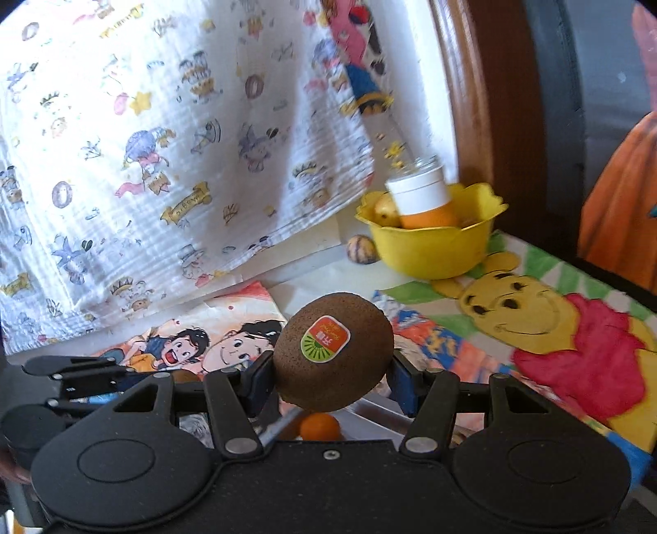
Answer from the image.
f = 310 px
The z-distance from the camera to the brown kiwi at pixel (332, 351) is 11.4 centimetres.
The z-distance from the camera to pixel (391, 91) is 44.9 centimetres.
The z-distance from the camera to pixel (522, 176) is 47.8 centimetres.
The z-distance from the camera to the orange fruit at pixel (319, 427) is 23.2 centimetres.
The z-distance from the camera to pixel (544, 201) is 54.5 centimetres.
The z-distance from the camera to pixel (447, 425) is 6.1 centimetres.
